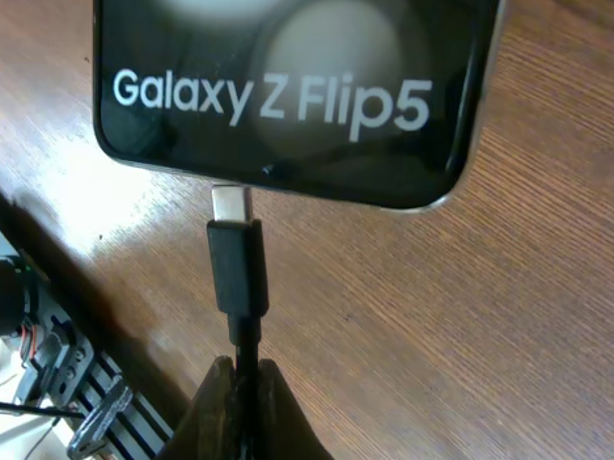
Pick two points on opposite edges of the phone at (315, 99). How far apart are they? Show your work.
True size ~ 6.5 cm
Endpoints: (94, 99), (482, 99)
Size in pixels = 482 - 94 = 388 px
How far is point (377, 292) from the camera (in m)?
0.247
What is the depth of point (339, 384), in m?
0.257
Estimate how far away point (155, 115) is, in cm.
7.6
